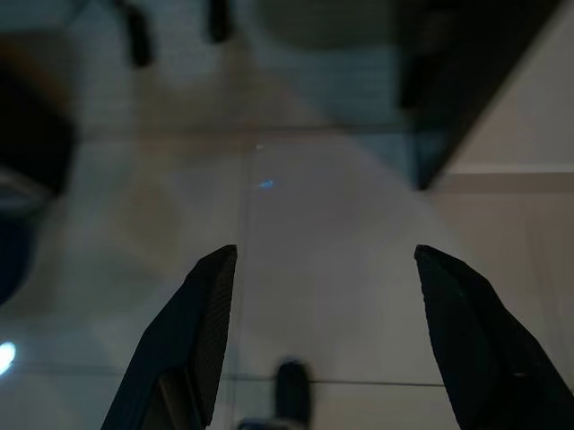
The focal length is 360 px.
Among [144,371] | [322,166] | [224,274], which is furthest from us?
[322,166]

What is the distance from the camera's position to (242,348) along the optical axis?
670mm

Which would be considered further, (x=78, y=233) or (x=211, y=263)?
(x=78, y=233)

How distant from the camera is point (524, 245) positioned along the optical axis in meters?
0.706

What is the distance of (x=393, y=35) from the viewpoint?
88.6cm

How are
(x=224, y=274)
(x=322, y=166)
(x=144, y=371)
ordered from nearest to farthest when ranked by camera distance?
(x=144, y=371), (x=224, y=274), (x=322, y=166)

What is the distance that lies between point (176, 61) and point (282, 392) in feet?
2.611

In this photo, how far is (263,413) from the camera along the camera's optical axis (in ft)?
2.080

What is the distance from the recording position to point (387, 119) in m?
0.836

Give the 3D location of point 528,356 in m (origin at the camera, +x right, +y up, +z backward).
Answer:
(0.046, -0.028, -0.069)

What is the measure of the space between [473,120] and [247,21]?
667 millimetres

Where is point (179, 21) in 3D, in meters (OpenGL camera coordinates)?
(-0.278, 0.499, -0.961)

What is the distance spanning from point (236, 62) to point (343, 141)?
0.338 meters

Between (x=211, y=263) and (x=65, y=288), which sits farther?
(x=65, y=288)

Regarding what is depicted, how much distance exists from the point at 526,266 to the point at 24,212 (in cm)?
108.8

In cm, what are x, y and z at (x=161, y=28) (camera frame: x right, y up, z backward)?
(-32.4, 47.8, -95.8)

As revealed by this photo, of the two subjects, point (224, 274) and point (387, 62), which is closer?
point (224, 274)

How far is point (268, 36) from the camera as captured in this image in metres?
0.921

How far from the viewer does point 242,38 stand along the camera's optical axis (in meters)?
0.925

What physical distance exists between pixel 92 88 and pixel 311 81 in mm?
547

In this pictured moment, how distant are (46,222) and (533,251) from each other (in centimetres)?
104.4

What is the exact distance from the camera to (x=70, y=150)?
0.865 meters

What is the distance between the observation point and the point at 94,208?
843 mm
